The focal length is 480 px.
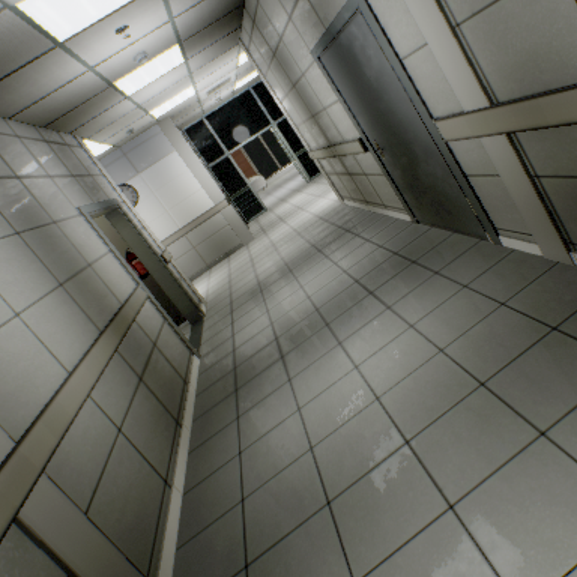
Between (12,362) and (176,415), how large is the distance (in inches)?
70.4

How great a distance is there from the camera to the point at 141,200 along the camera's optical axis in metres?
10.8

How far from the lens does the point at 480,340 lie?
9.37 ft

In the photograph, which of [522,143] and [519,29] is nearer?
[519,29]

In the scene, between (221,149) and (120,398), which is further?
(221,149)

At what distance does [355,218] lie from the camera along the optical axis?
7.20m

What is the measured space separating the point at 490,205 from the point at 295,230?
19.7 ft

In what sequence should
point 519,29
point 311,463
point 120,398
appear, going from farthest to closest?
point 120,398, point 311,463, point 519,29

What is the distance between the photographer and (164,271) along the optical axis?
7.29 meters

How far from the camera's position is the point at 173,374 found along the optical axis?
16.1 ft

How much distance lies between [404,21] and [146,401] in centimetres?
336

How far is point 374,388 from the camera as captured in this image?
315cm

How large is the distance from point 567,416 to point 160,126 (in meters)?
10.2

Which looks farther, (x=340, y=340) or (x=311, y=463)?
(x=340, y=340)

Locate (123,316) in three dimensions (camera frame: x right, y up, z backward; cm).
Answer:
(-145, -22, -454)

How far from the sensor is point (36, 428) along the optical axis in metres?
2.59

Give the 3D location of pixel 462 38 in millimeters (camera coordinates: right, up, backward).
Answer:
(953, 1371, -2424)

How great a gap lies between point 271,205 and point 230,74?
5675 mm

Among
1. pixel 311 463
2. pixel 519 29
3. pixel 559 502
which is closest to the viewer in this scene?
pixel 559 502

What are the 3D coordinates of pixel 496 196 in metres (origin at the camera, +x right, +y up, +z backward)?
(1.49, 0.66, -3.24)

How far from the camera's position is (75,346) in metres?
3.54

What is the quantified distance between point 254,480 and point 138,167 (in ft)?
29.3

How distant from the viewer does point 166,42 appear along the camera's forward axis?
5.66 metres
